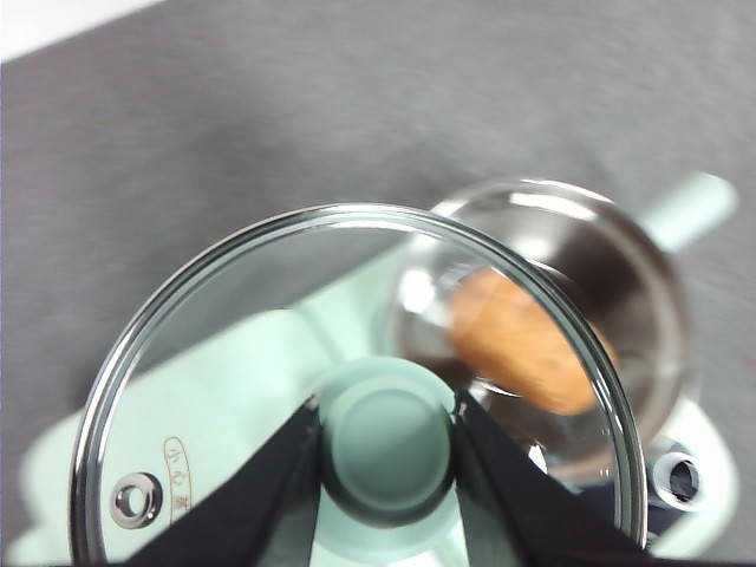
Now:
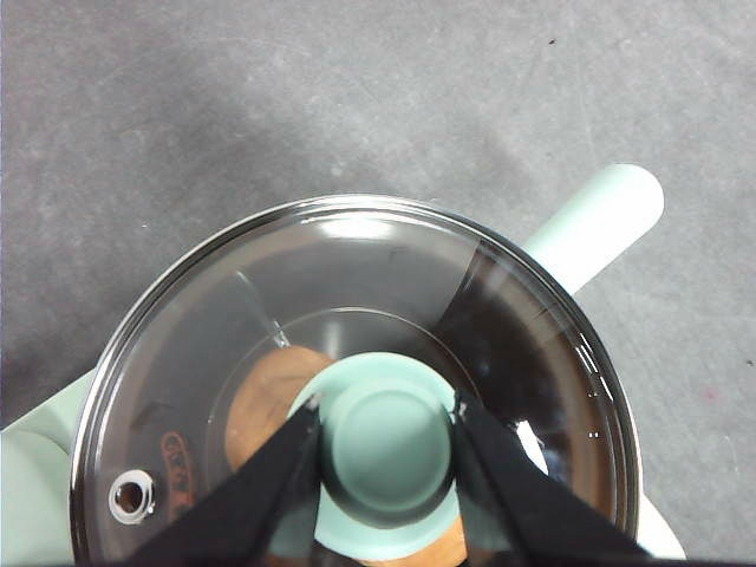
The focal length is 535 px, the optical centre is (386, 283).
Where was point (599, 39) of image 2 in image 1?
[679, 87]
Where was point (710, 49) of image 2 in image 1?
out of view
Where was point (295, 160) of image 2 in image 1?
[446, 159]
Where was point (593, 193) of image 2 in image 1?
[684, 190]
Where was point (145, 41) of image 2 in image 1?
[342, 66]
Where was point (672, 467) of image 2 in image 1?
[719, 411]
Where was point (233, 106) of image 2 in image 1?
[402, 117]
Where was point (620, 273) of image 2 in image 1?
[687, 265]
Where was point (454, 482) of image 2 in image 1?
on the gripper
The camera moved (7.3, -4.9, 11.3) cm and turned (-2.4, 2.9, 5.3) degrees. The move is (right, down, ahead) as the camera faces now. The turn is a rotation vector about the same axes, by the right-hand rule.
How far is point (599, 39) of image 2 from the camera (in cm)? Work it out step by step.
In image 1: (679, 87)
Lens distortion: small
Without the rotation = (679, 87) rotated by (2.4, -2.9, -5.3) degrees = (629, 42)
Parallax in x = 629 − 599 = 30 px
Pixels from centre = 629 − 386 = 243 px
Depth = (focal length × move right − pixels from centre × move ahead) ÷ parallax = (535 × 7.3 − 243 × 11.3) ÷ 30 = (3905.5 − 2745.9) ÷ 30 = 1159.6 ÷ 30 = 38.7 cm
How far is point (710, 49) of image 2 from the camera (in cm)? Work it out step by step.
In image 1: out of view, so can't triangulate
Depth by eye ≈ 40.3 cm
